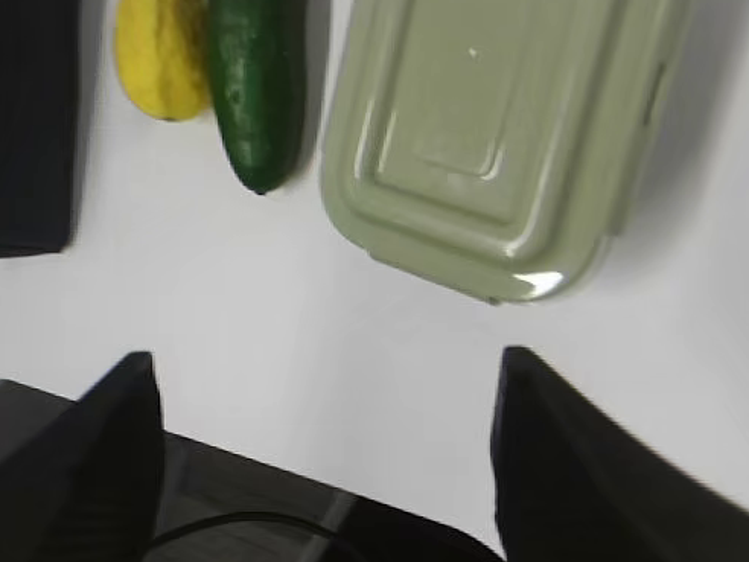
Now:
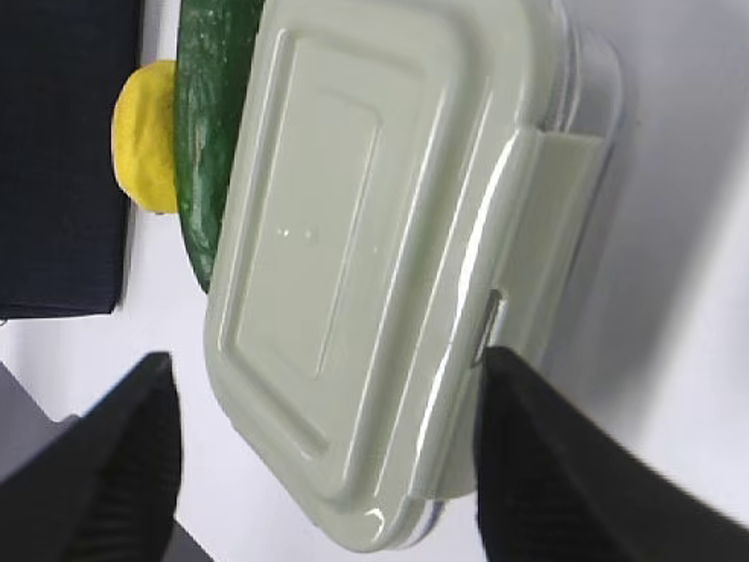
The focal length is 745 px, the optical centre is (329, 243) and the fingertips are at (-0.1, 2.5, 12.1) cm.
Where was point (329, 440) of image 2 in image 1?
[512, 215]
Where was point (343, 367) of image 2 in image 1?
[521, 155]
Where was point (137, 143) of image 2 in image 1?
[159, 45]
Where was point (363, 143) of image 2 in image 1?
out of view
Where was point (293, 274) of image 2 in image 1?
[459, 90]
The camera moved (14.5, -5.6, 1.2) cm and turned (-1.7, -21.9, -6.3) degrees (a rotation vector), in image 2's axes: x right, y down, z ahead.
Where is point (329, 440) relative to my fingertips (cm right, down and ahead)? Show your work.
Match in image 1: (512, 215)
Lens distortion: small
Corrected for the turn = (512, 215) rotated by (1.7, 21.9, 6.3) degrees = (868, 227)
Parallax in x = 868 − 329 = 539 px
Pixels from centre = 868 − 329 = 539 px
Depth = (focal length × move right − pixels from centre × move ahead) ÷ parallax = (745 × 14.5 − 539 × 1.2) ÷ 539 = (10802.5 − 646.8) ÷ 539 = 10155.7 ÷ 539 = 18.8 cm
Right of the camera = (x − centre x) × depth ÷ focal length = (329 − 329) × 18.8 ÷ 745 = 0.0 cm
Down from the camera = (y − centre y) × depth ÷ focal length = (440 − 243) × 18.8 ÷ 745 = 5.0 cm
From the fingertips = (right, down, depth) − fingertips = (0.0, 5.0, 18.8) − (-0.1, 2.5, 12.1) = (0.1, 2.5, 6.7) cm
Would the fingertips close on that exact spot? no
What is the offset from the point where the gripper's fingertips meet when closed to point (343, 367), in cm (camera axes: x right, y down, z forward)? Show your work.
Match in image 1: (521, 155)
Lens distortion: small
Corrected for the turn = (521, 155) rotated by (1.7, 21.9, 6.3) degrees = (891, 156)
Parallax in x = 891 − 343 = 548 px
Pixels from centre = 891 − 329 = 562 px
Depth = (focal length × move right − pixels from centre × move ahead) ÷ parallax = (745 × 14.5 − 562 × 1.2) ÷ 548 = (10802.5 − 674.4) ÷ 548 = 10128.1 ÷ 548 = 18.5 cm
Right of the camera = (x − centre x) × depth ÷ focal length = (343 − 329) × 18.5 ÷ 745 = 0.3 cm
Down from the camera = (y − centre y) × depth ÷ focal length = (367 − 243) × 18.5 ÷ 745 = 3.1 cm
From the fingertips = (right, down, depth) − fingertips = (0.3, 3.1, 18.5) − (-0.1, 2.5, 12.1) = (0.4, 0.6, 6.4) cm
Would the fingertips close on that exact spot? no
